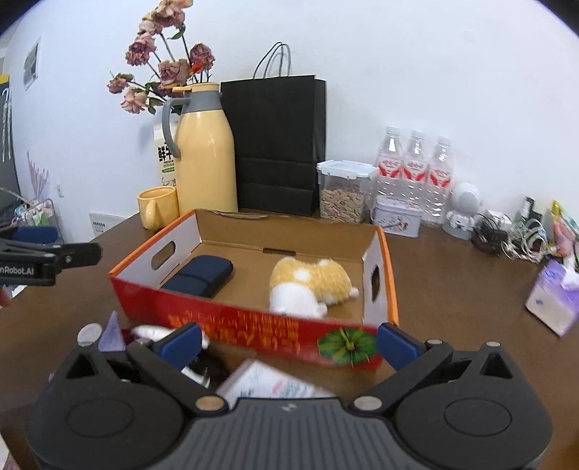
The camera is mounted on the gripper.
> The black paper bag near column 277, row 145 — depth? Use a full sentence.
Measured from the camera, the black paper bag near column 277, row 145 is 58 cm away.
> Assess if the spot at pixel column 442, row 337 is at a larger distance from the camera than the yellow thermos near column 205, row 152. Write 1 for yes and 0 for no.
0
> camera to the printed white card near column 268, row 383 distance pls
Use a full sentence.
Measured from the camera, the printed white card near column 268, row 383 is 20 cm away.
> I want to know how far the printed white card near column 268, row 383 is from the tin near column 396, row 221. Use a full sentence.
The actual distance between the printed white card near column 268, row 383 and the tin near column 396, row 221 is close to 46 cm.
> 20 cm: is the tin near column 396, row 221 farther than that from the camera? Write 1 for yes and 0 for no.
1
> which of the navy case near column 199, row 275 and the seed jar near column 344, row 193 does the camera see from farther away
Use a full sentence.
From the camera's viewpoint, the farther of the navy case near column 199, row 275 and the seed jar near column 344, row 193 is the seed jar.
